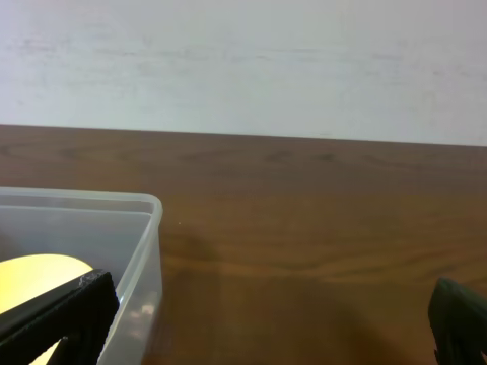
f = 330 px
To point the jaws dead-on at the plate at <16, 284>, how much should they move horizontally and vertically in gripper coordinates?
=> Left by 17.4 cm, then down by 8.7 cm.
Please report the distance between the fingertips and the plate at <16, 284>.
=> Around 21.9 cm.
